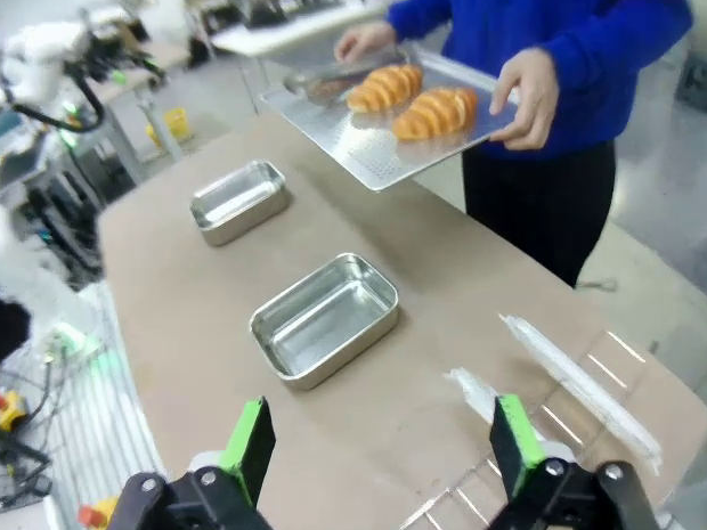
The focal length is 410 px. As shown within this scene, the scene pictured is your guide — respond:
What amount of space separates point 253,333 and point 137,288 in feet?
1.13

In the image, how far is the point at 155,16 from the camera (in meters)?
4.08

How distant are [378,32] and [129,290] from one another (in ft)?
2.28

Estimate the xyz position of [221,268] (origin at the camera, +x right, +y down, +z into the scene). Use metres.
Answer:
(-0.231, 0.005, 0.701)

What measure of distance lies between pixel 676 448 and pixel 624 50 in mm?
504

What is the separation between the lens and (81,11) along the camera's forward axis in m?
3.68

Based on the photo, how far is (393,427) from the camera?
18.17 inches

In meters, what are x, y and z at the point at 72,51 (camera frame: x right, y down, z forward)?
(-0.564, -0.435, 0.617)

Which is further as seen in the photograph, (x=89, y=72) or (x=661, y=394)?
(x=89, y=72)

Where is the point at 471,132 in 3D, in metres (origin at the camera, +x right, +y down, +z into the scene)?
(0.152, -0.172, 0.503)

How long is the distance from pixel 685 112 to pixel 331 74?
9.720 ft

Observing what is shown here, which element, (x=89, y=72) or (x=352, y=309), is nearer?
(x=352, y=309)

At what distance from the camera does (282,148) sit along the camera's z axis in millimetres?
916

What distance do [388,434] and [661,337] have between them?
1406 mm

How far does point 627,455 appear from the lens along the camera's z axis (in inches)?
14.28

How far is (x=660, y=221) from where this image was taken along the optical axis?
161.7 cm

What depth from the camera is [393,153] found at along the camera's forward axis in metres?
0.50

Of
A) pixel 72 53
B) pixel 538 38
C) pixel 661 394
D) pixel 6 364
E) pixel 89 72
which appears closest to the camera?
pixel 661 394

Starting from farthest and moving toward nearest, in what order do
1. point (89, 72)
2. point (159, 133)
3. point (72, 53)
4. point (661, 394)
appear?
1. point (159, 133)
2. point (89, 72)
3. point (72, 53)
4. point (661, 394)

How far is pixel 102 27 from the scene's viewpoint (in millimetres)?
642

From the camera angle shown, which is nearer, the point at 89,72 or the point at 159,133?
the point at 89,72

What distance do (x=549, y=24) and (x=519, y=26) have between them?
0.164 feet

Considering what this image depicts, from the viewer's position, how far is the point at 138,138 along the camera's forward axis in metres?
3.23
